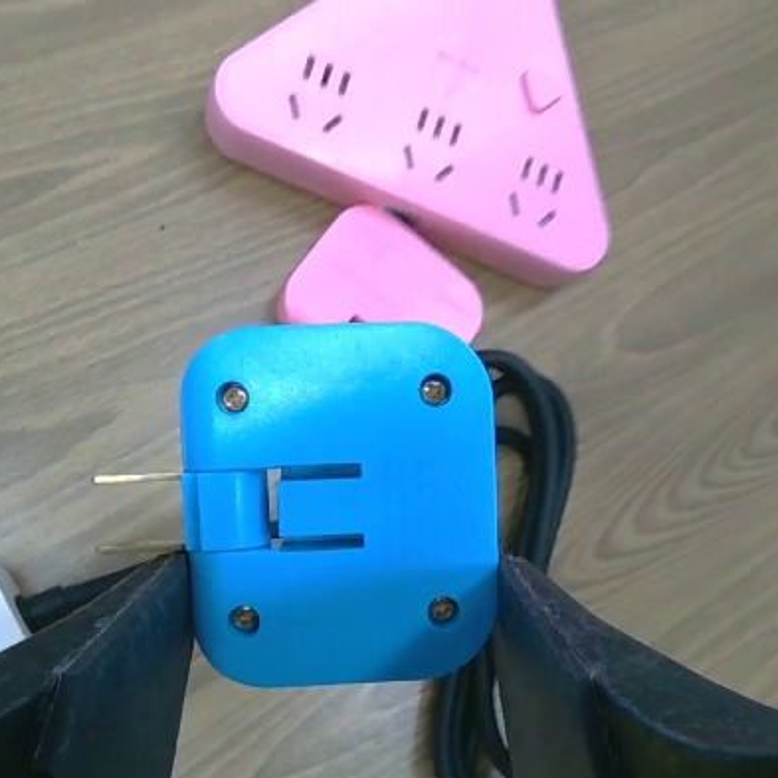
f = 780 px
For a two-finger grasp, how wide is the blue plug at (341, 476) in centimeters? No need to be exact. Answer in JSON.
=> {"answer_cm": 5}
